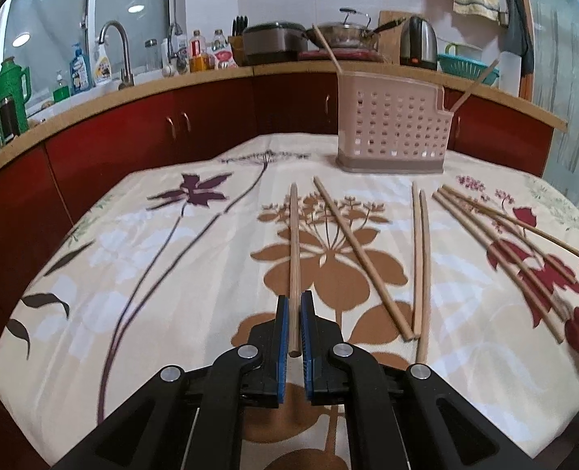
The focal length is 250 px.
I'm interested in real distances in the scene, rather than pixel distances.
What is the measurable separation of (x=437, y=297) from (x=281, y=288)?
0.406 ft

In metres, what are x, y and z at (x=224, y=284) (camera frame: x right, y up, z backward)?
(-0.052, -0.039, -0.191)

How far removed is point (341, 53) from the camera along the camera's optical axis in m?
0.729

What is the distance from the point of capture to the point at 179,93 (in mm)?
618

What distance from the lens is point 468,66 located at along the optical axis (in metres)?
0.600

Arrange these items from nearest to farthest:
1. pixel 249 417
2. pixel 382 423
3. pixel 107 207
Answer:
pixel 382 423
pixel 249 417
pixel 107 207

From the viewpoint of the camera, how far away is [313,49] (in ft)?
2.963

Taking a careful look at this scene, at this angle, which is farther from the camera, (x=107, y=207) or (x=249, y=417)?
(x=107, y=207)

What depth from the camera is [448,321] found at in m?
0.147

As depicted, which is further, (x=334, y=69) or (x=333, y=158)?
(x=334, y=69)

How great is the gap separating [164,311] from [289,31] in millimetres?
1163

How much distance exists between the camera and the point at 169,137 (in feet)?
2.124

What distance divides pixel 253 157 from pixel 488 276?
38.9 cm

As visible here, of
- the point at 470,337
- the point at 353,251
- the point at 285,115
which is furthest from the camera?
the point at 285,115

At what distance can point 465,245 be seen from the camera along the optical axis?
0.694 ft

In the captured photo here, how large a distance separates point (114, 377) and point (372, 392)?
167 mm

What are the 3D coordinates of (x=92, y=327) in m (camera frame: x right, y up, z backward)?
(-0.166, -0.077, -0.150)

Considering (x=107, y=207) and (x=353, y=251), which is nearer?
(x=353, y=251)

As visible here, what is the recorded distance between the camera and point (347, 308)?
167mm

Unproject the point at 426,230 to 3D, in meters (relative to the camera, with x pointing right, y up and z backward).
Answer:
(0.143, 0.006, -0.233)

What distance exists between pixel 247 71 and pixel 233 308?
949 mm

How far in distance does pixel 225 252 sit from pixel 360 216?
0.474 feet

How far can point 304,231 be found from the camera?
24.1 cm
